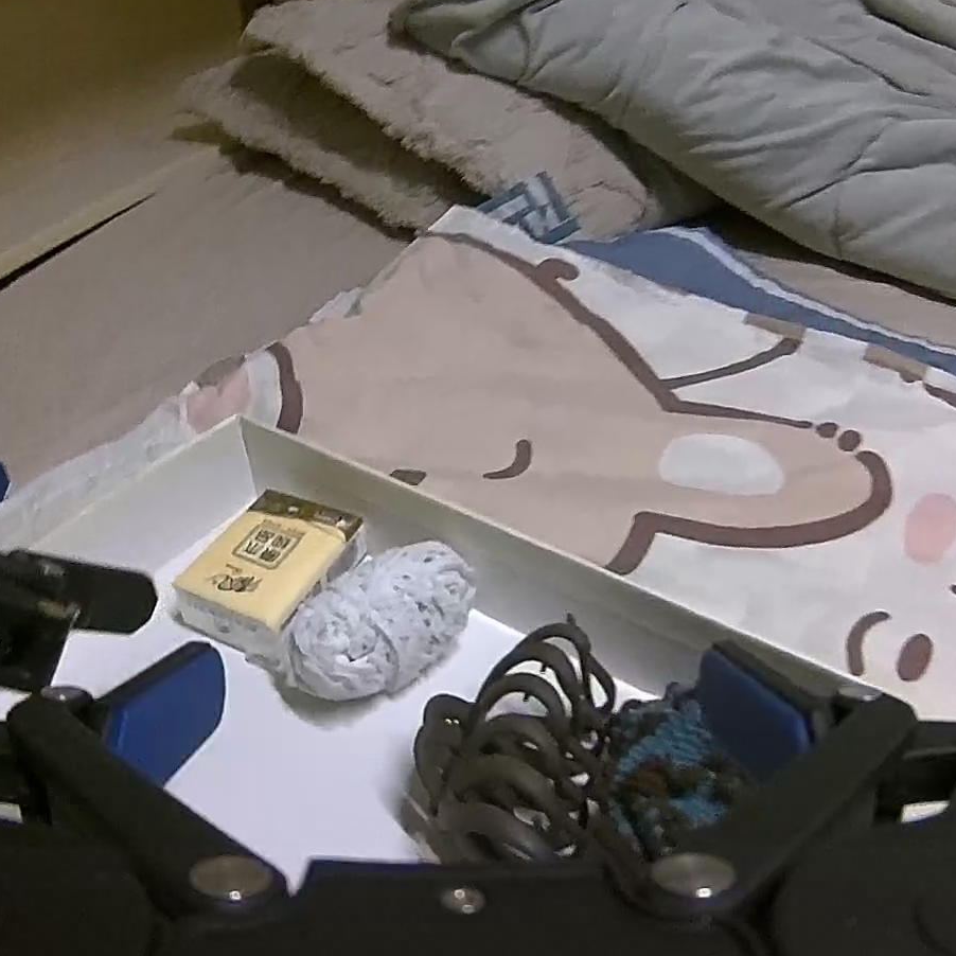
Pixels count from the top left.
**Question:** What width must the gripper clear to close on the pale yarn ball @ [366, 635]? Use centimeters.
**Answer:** 4.7 cm

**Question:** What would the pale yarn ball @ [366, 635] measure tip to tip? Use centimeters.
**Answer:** 8.1 cm

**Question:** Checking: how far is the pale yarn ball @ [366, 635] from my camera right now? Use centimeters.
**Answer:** 27.5 cm

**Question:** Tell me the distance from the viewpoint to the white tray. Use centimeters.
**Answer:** 26.5 cm

